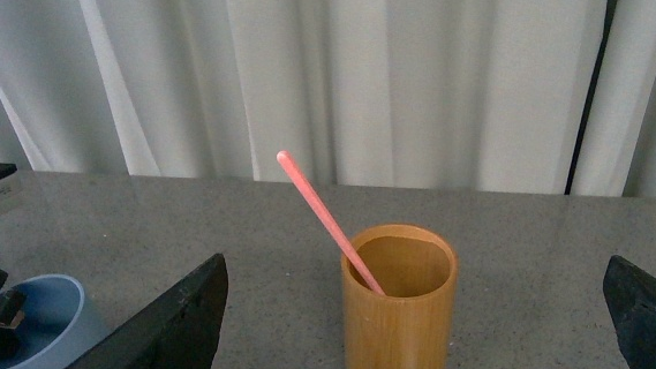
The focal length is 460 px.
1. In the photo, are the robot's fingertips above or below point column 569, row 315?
above
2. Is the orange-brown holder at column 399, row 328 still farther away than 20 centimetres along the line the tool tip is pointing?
no
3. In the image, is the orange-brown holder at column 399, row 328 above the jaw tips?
no
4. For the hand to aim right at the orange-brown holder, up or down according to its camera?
down
